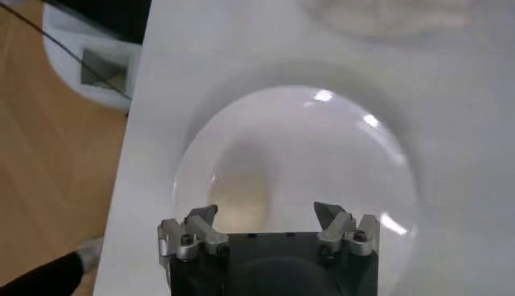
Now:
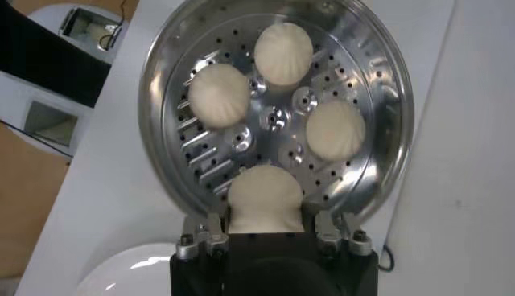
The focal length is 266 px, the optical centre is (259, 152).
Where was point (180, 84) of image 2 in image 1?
out of view
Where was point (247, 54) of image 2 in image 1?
out of view
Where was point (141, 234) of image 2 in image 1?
[244, 97]
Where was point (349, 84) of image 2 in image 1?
out of view
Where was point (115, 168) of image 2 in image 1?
[201, 22]
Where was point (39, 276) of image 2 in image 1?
[136, 160]
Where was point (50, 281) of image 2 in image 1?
[148, 164]
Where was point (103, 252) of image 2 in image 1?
[203, 124]
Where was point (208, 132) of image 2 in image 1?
out of view
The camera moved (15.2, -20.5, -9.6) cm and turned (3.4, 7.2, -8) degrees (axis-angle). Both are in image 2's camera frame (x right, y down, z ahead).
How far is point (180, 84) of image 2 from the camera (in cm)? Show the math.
Same point in image 1: out of view, so can't triangulate
Estimated depth ~ 34.5 cm
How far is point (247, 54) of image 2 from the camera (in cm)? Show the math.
Same point in image 1: out of view, so can't triangulate
Estimated depth ~ 36.0 cm
